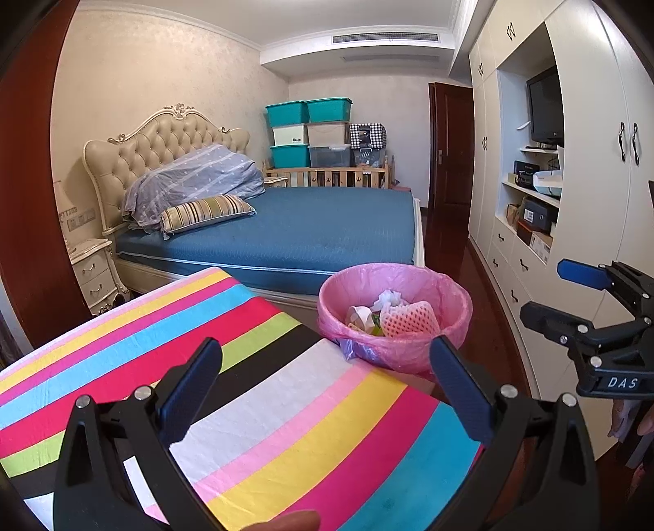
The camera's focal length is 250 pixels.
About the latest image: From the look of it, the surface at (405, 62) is 2.67 m from the camera.
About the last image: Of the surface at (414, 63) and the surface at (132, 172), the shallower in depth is the surface at (132, 172).
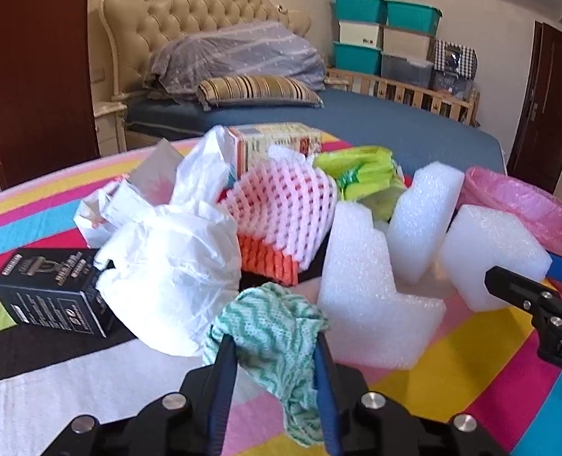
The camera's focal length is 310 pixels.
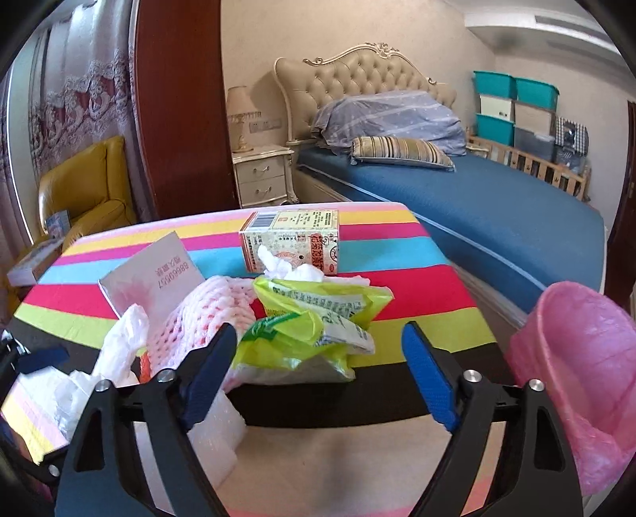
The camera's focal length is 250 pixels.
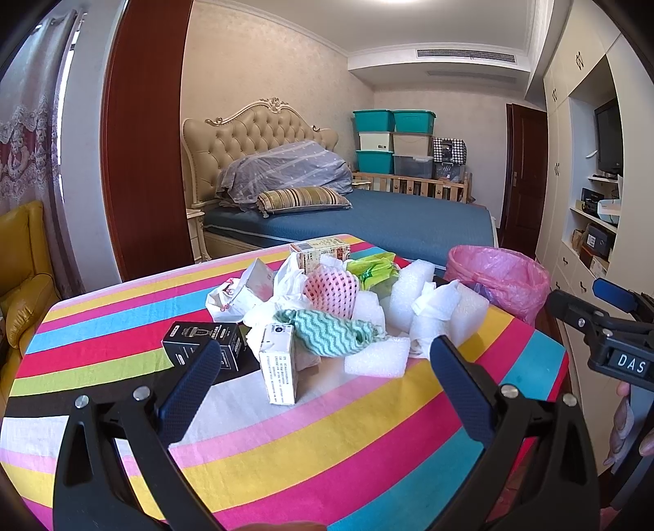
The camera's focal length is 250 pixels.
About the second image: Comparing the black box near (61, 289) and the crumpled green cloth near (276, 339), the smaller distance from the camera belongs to the crumpled green cloth.
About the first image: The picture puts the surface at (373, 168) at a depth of 2.96 m.
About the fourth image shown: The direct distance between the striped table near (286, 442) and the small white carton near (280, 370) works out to 0.07 m.
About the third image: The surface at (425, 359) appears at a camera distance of 0.09 m.
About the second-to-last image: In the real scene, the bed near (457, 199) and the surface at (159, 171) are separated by 0.99 m, point to point.
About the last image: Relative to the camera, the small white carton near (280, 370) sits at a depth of 0.18 m.
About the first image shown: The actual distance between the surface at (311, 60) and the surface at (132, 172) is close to 2.97 m.
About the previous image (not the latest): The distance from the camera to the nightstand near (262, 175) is 1.52 m.
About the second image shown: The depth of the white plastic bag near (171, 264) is 0.13 m.
